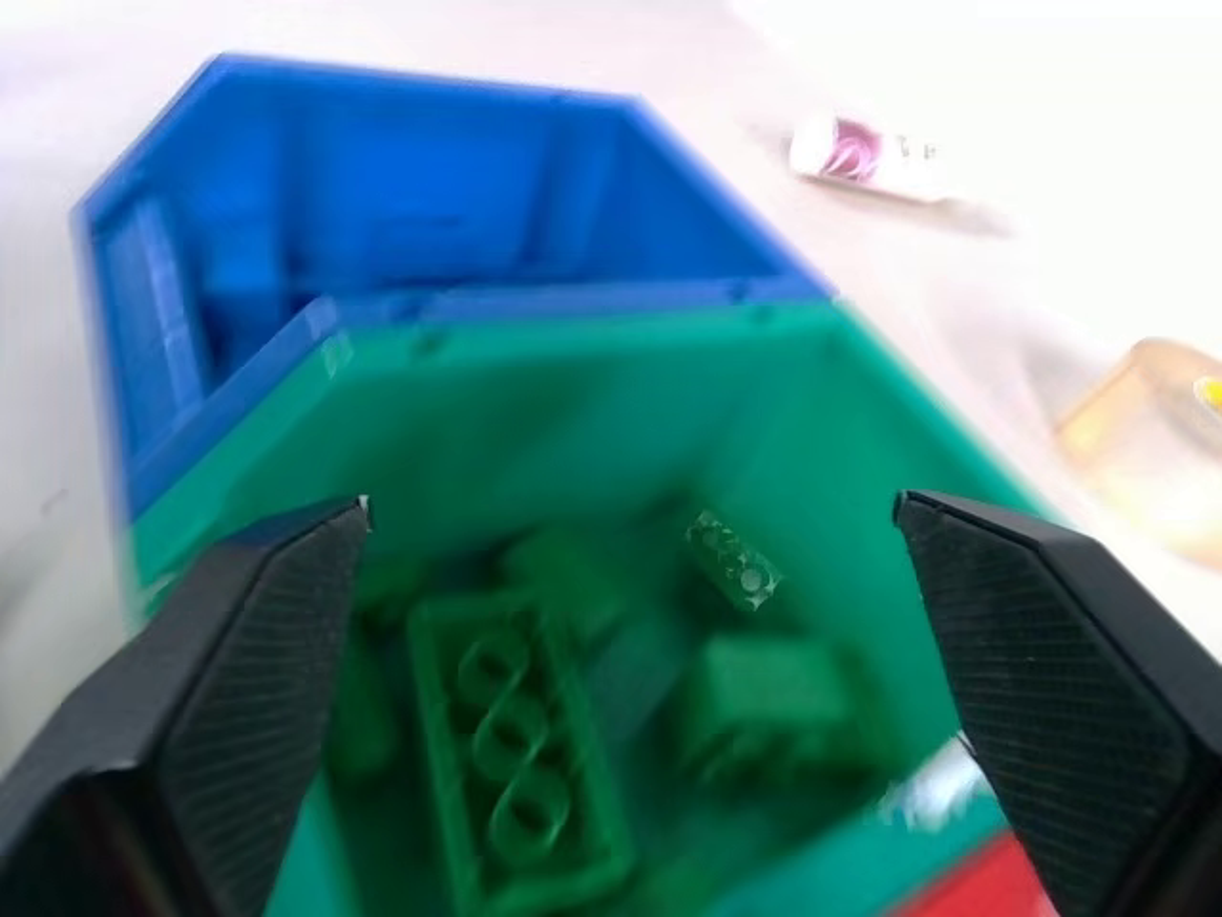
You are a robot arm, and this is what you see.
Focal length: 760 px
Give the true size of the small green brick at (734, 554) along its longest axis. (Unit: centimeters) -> Maybe 3 centimeters.
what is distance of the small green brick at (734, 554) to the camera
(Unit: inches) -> Roughly 9 inches from the viewpoint.
